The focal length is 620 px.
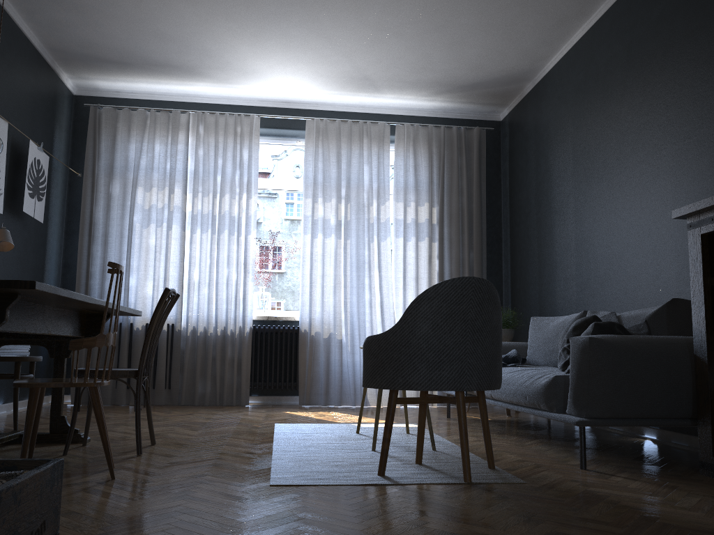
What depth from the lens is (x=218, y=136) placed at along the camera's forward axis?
593cm

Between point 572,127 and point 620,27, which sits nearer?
point 620,27

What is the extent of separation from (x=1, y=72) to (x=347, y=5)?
2.55 metres

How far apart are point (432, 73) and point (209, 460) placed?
4.05m

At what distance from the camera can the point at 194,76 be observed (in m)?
5.69

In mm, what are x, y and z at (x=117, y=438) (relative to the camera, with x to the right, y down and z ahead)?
(-1353, 911, 3492)

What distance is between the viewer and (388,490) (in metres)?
2.26

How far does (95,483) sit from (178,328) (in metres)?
3.42

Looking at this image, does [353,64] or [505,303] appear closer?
[353,64]

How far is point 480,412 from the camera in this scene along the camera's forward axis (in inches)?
108

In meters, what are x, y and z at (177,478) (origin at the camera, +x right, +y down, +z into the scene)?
(-0.70, 0.79, 2.42)

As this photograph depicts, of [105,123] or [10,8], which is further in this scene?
[105,123]

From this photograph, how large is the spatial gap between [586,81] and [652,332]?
2339mm

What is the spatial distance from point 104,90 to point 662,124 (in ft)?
16.2

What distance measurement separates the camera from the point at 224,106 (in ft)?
20.2

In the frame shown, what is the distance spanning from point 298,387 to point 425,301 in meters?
3.54

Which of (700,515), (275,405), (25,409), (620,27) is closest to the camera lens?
(700,515)

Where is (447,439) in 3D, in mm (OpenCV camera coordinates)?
(529, 954, 3624)

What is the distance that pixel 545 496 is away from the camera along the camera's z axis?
87.1 inches

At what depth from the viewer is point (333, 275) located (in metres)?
5.92

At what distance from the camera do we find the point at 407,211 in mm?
6040

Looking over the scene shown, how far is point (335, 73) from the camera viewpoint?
5576 millimetres

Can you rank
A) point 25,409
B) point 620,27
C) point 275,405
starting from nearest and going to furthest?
1. point 620,27
2. point 25,409
3. point 275,405
